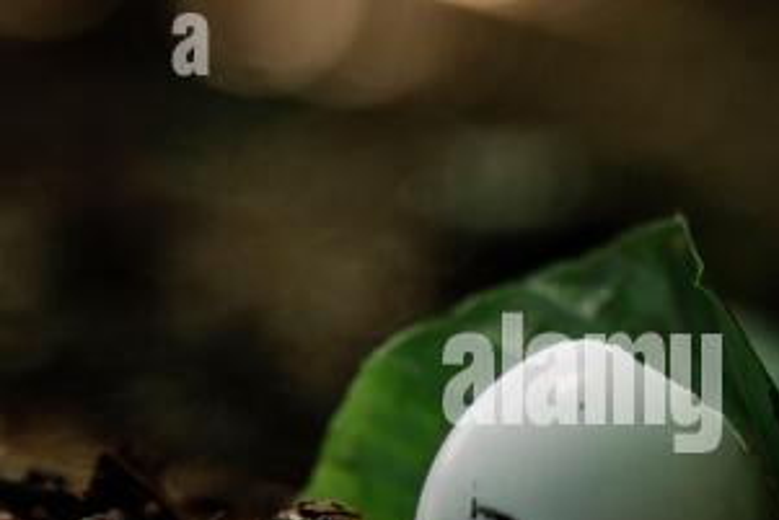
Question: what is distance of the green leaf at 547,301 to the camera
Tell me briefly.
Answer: From the viewpoint of this photo, the green leaf at 547,301 is 36.2cm away.

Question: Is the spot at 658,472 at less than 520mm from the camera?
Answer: Yes

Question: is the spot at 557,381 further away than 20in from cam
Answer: No

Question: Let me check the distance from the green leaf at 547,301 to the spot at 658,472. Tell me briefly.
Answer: The green leaf at 547,301 and the spot at 658,472 sit about 7.1cm from each other.

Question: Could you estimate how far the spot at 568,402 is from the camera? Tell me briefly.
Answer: In this image, the depth of the spot at 568,402 is roughly 30.0cm.

